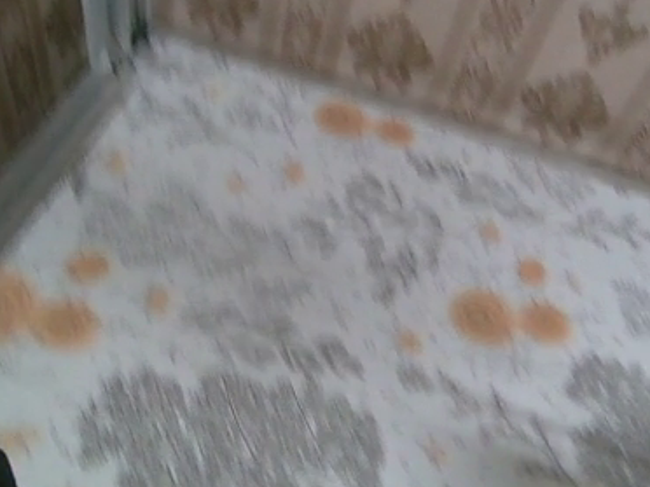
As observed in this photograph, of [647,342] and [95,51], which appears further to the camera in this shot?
[95,51]

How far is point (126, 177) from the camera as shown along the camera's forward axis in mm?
438

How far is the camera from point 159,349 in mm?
372

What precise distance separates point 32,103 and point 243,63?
158mm

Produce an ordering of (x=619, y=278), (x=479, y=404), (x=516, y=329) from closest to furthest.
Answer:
1. (x=479, y=404)
2. (x=516, y=329)
3. (x=619, y=278)

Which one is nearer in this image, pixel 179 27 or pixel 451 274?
pixel 451 274

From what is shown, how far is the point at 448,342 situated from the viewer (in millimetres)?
404

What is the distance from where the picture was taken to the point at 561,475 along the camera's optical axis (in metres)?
0.366

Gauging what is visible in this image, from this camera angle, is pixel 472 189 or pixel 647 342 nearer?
pixel 647 342

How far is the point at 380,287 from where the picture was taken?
42.0cm

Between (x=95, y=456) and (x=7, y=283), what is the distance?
114mm

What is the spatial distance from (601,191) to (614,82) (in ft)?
0.261

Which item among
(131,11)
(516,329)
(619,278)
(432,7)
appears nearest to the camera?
(516,329)

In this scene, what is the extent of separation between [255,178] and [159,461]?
7.70 inches

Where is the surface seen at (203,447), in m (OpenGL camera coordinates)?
(-0.061, -0.102, -0.344)

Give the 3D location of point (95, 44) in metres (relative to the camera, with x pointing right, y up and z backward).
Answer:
(-0.184, 0.159, -0.540)

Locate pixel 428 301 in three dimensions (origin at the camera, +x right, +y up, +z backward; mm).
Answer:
(64, -35, -420)

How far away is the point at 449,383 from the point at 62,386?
0.209 metres

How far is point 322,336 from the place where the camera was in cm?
39.4

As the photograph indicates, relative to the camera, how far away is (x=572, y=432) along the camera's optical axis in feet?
1.256

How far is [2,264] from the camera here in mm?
387

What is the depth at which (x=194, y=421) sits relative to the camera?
351 millimetres

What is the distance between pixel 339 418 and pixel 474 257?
0.147m
